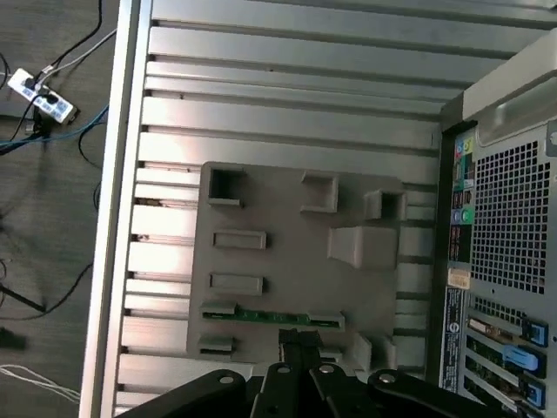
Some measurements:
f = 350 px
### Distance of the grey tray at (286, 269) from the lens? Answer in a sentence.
It's 36.3 centimeters away.

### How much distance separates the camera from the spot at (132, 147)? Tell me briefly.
About 37.2 centimeters.

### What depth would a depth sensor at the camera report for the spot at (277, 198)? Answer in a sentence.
It's 36.6 centimeters away.

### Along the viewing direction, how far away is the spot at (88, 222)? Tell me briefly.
Depth: 118.6 centimeters.

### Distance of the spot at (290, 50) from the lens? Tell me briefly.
38.0 centimeters.

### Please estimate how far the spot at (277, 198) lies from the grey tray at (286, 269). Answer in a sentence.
It comes to 7.6 centimeters.

